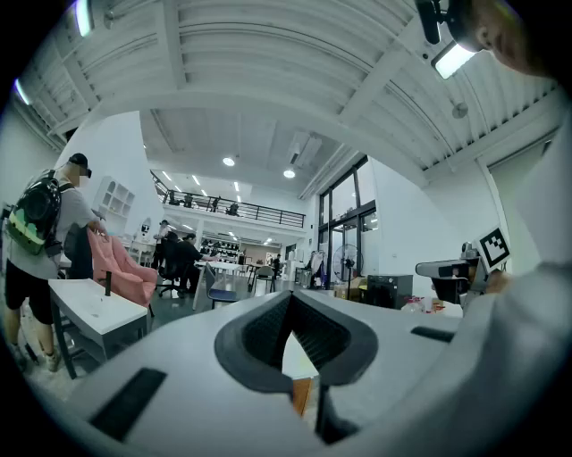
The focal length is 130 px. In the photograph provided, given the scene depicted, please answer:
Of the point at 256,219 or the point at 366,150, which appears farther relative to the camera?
the point at 256,219

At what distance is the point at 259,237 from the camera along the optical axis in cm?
761.8

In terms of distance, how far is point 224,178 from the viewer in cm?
677.0

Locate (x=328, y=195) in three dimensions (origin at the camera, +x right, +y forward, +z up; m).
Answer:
(1.802, 5.876, 1.342)

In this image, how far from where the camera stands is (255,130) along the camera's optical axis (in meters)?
4.55

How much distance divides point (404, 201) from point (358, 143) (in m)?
1.77

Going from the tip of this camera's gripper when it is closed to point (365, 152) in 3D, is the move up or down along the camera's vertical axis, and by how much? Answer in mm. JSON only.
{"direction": "up", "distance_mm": 963}

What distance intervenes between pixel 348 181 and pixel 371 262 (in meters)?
2.99

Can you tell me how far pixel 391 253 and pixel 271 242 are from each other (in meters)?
6.60

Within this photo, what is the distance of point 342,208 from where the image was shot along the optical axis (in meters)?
4.75

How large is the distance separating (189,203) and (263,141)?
4.73 m

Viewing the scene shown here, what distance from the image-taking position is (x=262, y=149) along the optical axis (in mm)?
5409

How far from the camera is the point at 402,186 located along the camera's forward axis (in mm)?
2214

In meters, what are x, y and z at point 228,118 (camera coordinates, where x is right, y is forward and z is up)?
(-2.234, 3.968, 3.994)

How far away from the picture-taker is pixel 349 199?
4.46 metres

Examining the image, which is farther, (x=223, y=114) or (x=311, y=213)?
(x=311, y=213)

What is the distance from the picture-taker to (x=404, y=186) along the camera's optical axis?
7.121 feet

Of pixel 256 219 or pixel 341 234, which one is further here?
pixel 256 219

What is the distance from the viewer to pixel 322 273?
459.4 cm

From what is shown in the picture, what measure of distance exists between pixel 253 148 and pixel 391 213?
571.3 cm

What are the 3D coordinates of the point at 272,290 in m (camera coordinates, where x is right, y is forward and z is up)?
(-0.460, 3.547, -1.833)

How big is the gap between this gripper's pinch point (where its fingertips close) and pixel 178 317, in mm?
2138

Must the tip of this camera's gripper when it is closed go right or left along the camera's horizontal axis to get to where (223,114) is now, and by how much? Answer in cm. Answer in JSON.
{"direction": "left", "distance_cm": 237.0}

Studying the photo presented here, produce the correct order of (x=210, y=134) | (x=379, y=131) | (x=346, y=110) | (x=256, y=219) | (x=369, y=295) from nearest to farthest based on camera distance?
(x=346, y=110) < (x=379, y=131) < (x=369, y=295) < (x=210, y=134) < (x=256, y=219)

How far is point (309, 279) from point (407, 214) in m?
3.78

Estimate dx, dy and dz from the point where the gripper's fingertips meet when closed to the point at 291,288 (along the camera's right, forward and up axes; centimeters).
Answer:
(10.3, 423.1, -211.4)

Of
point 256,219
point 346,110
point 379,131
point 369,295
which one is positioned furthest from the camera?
point 256,219
